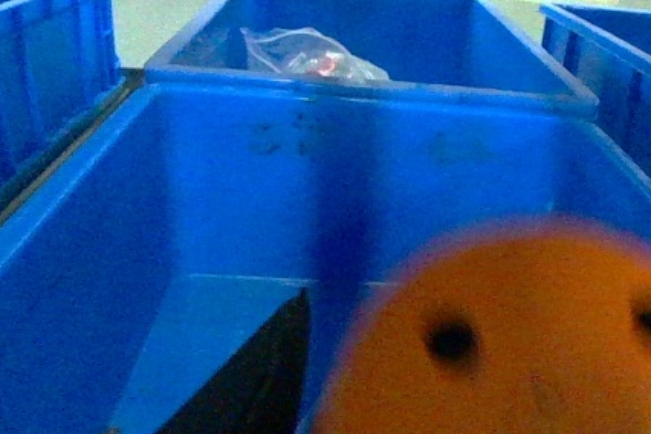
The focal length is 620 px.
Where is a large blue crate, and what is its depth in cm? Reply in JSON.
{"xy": [448, 49], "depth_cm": 92.0}
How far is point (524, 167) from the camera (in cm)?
47.7
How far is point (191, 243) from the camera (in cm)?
47.7
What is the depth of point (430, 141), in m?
0.461
